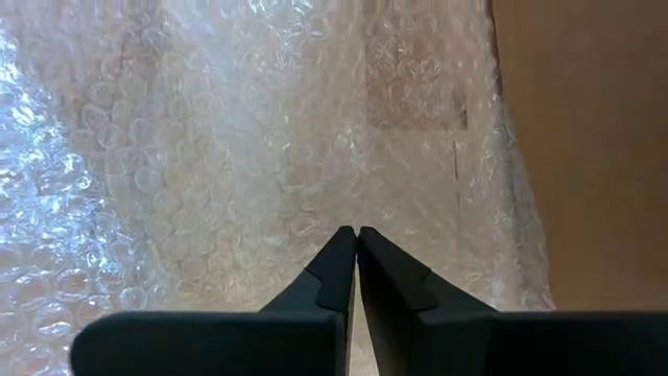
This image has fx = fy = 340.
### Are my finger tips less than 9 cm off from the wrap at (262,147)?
yes

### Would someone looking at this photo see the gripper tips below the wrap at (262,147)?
yes

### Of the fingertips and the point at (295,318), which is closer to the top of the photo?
the fingertips

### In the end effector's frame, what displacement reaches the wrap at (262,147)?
left 3.5 cm / up 2.8 cm / forward 1.7 cm

